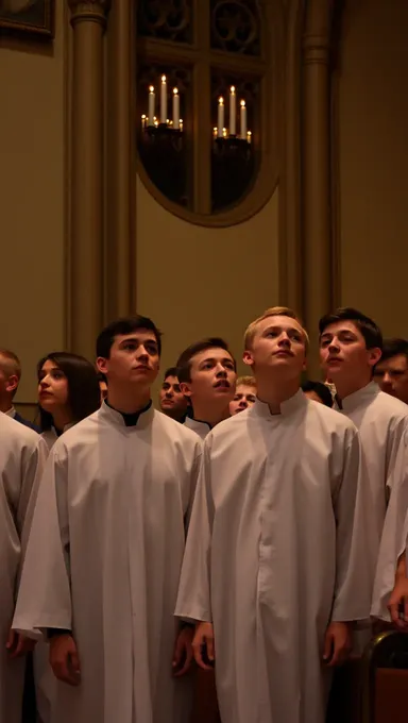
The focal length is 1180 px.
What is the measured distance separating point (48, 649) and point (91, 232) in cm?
352

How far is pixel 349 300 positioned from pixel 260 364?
4410mm

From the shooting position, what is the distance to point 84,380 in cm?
520

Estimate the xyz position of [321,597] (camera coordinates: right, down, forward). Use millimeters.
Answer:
(386, 774, 3877)

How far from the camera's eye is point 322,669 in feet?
12.6

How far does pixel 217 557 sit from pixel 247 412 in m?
0.56

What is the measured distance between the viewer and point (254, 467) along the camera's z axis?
13.4 feet

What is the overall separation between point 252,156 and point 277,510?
4877 millimetres

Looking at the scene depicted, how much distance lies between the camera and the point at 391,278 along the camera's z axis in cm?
864

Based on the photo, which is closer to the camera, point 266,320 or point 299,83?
point 266,320

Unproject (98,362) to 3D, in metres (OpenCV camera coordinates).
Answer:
(-0.40, 0.00, 4.45)

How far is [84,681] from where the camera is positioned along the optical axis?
405 centimetres

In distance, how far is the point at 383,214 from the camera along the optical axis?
864cm

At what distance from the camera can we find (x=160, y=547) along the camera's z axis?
13.6 ft

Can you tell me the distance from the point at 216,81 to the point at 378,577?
532 centimetres

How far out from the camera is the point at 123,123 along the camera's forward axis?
7727 mm

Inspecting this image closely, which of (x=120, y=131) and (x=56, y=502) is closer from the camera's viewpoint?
(x=56, y=502)

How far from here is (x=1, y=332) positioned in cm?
732

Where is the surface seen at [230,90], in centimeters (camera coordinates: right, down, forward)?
(19, -192, 838)

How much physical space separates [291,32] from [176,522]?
5.16 m

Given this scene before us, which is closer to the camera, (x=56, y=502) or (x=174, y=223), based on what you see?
(x=56, y=502)
